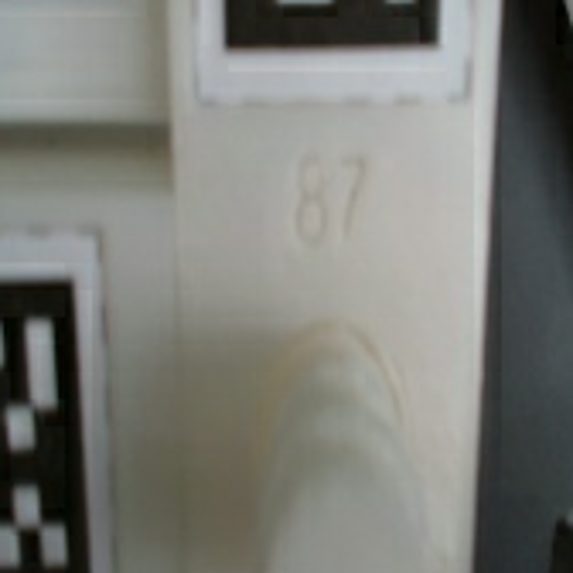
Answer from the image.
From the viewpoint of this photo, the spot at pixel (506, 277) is 15.5 cm away.
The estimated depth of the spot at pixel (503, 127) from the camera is 14.9 cm.
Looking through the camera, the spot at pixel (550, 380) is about 16.0 cm away.
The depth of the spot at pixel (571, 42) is 14.7 cm.
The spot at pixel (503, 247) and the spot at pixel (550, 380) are 2.8 cm apart.
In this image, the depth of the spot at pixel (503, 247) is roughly 15.4 cm.
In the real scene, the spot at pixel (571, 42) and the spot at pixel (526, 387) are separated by 5.6 cm, point to point.
